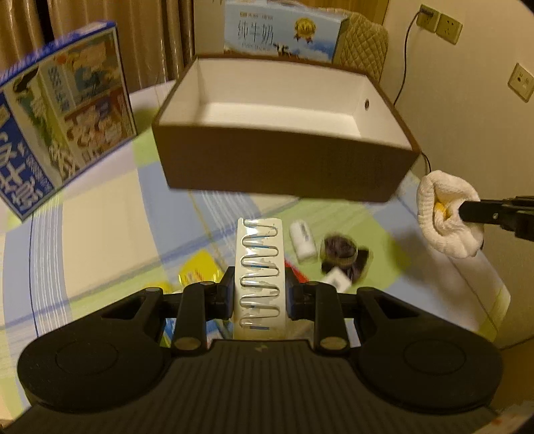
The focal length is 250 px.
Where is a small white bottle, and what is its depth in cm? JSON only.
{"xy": [303, 239], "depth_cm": 30.1}
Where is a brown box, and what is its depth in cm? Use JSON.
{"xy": [284, 164], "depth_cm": 30.5}
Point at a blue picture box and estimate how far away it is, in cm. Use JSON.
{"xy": [63, 134], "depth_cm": 27.9}
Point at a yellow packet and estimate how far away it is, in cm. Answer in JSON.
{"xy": [197, 272], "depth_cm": 26.6}
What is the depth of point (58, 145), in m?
0.281
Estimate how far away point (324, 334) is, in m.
0.067
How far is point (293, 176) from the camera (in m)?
0.326
